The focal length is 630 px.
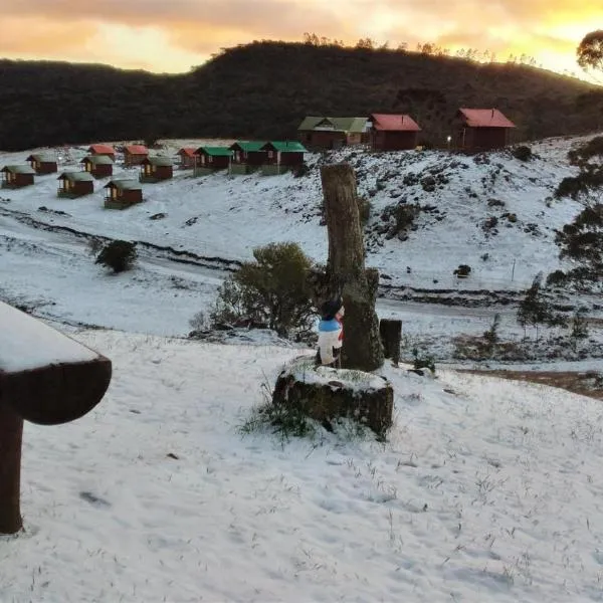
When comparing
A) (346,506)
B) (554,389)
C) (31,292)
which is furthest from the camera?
(31,292)

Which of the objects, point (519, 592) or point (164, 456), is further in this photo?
point (164, 456)

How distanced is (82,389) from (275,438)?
12.4ft

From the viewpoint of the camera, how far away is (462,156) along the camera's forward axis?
1908 inches

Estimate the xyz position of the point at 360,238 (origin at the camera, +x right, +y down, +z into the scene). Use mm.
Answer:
(1036, -1107, 11164)

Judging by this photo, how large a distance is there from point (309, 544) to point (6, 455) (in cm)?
253

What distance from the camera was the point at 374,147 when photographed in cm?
5578

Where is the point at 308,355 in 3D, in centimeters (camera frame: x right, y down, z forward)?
(12, 95, 1120)

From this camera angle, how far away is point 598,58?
35312mm

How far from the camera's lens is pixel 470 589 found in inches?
200

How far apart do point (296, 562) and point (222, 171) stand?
195ft

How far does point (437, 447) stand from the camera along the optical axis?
27.2ft

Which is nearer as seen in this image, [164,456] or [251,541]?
[251,541]

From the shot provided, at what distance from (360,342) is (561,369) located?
15.7m

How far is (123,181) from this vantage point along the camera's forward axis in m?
55.9

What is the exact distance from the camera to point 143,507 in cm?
561

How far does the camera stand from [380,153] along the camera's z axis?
177ft

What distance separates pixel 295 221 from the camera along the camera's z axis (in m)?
46.1

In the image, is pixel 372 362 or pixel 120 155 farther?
pixel 120 155

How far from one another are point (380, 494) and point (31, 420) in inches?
144

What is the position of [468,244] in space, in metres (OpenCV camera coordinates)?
(10.33, -3.50, 39.09)

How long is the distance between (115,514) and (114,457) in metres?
1.27

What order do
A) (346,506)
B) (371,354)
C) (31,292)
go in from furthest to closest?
(31,292) → (371,354) → (346,506)
